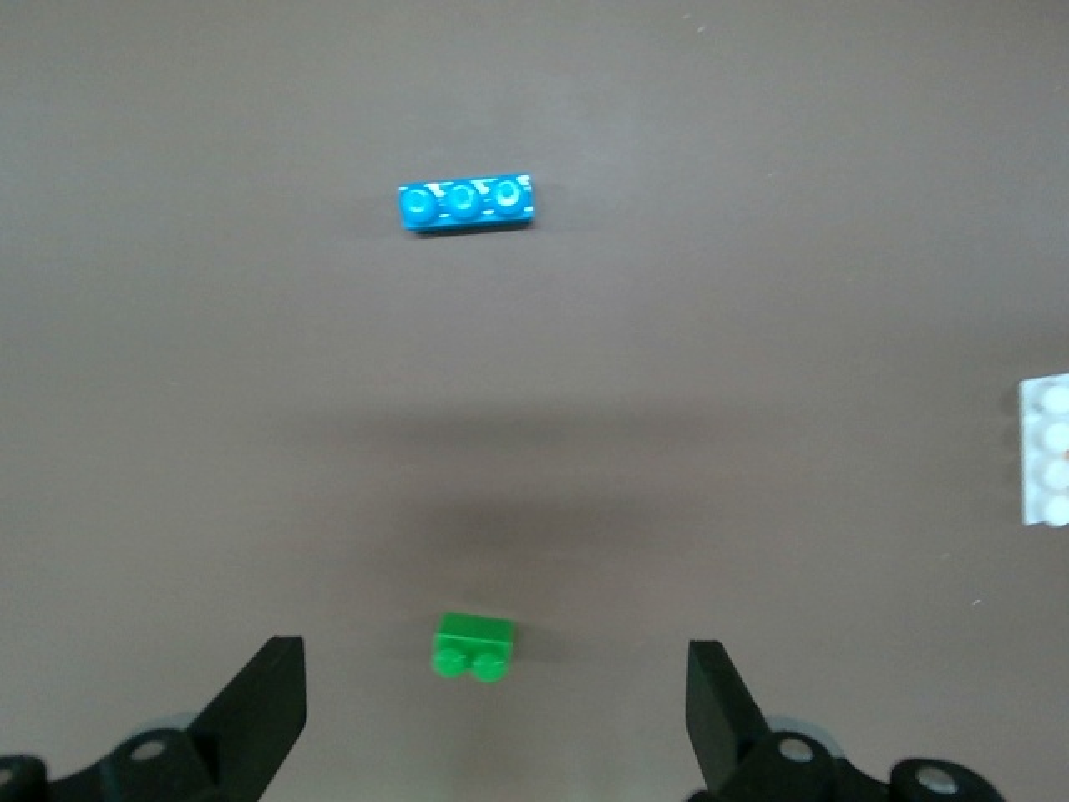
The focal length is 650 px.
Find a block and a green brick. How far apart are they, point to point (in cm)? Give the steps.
Block: at (488, 201), depth ≈ 46.2 cm
Green brick: at (473, 644), depth ≈ 53.7 cm
Difference across the image ≈ 34.5 cm
Depth difference = 53.7 - 46.2 = 7.5 cm
Distance = sqrt(difference across the image^2 + depth difference^2) = sqrt(34.5^2 + 7.5^2) = 35.3 cm
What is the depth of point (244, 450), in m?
0.541
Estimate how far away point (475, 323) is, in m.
0.520
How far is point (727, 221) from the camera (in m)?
0.505
